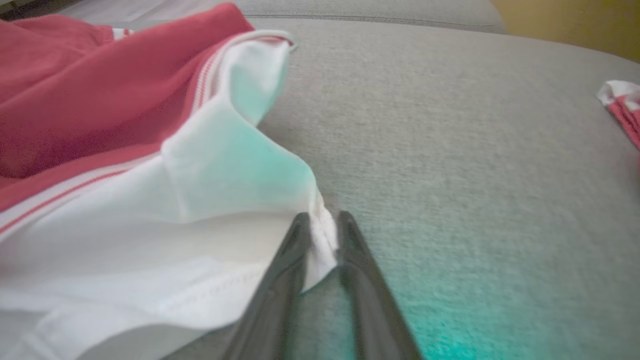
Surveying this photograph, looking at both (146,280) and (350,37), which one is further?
(350,37)

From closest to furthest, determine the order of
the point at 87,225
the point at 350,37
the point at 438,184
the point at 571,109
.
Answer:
1. the point at 87,225
2. the point at 438,184
3. the point at 571,109
4. the point at 350,37

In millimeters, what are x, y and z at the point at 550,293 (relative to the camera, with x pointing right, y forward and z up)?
(83, 85, -33)

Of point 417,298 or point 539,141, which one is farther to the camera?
point 539,141

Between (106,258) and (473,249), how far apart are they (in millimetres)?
132

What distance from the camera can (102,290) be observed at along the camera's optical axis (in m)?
0.078

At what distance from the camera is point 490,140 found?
130mm

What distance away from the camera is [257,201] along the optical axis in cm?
9.4

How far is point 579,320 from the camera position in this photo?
0.264 feet

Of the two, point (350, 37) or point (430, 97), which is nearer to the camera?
point (430, 97)

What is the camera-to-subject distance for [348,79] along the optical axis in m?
0.162

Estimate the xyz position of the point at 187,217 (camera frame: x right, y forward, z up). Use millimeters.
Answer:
(-48, 88, -6)

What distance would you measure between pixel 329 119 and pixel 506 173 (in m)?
0.092

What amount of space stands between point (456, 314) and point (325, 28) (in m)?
0.252

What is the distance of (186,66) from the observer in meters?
0.103

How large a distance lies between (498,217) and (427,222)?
3.1cm

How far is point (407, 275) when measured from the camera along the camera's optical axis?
0.088 m

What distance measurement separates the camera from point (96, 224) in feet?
0.262

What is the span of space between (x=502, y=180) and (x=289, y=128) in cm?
10.7

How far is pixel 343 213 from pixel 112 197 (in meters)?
0.080

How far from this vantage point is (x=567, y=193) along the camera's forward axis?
110 millimetres

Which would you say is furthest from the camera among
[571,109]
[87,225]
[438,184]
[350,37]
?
[350,37]

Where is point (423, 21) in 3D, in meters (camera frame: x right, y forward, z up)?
(0.169, 0.397, 0.295)
